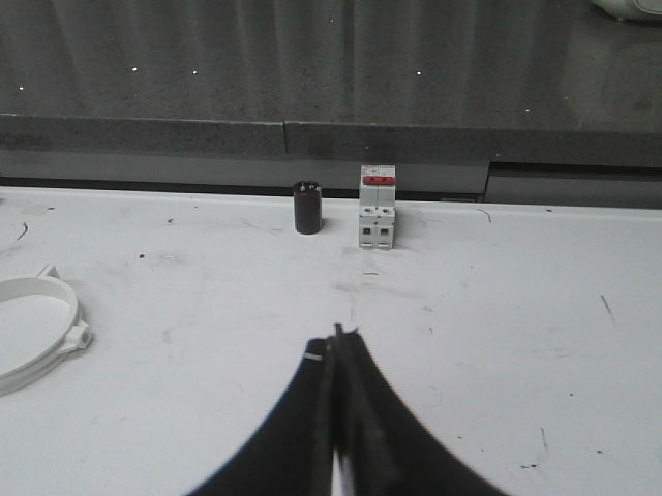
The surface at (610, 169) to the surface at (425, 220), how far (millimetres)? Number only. 204
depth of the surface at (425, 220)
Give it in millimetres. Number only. 562
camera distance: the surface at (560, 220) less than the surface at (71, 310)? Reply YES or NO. NO
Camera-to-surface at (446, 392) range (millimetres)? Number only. 381
